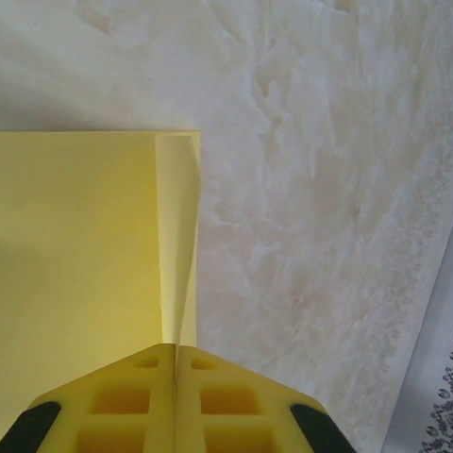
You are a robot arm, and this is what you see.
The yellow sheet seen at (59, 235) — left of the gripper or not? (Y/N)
Y.
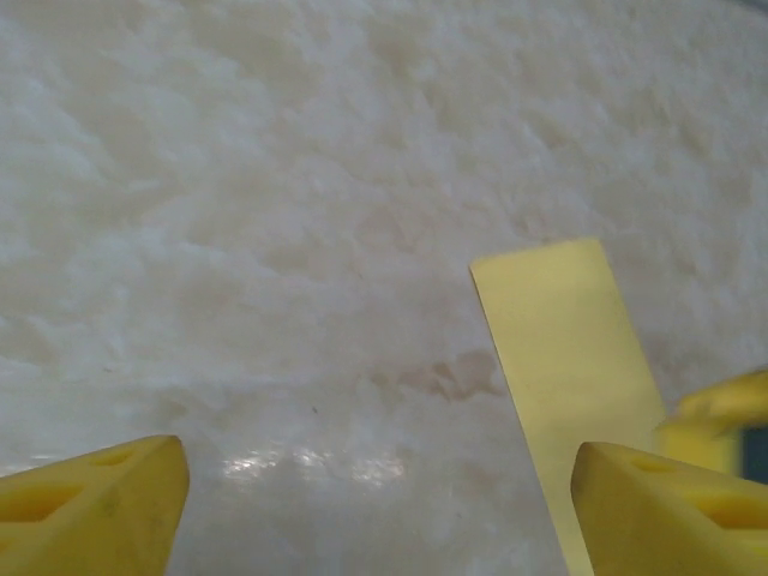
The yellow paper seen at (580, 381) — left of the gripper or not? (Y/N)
N.
